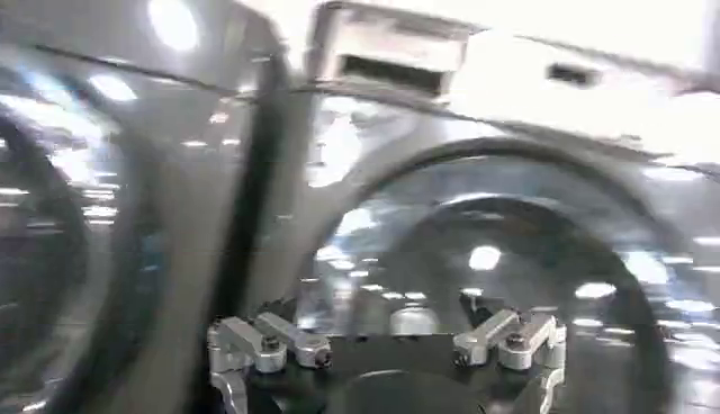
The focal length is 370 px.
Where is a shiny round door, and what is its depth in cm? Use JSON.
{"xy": [495, 259], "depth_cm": 47.5}
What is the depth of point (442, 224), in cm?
46.8
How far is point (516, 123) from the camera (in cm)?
45.9
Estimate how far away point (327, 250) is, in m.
0.461
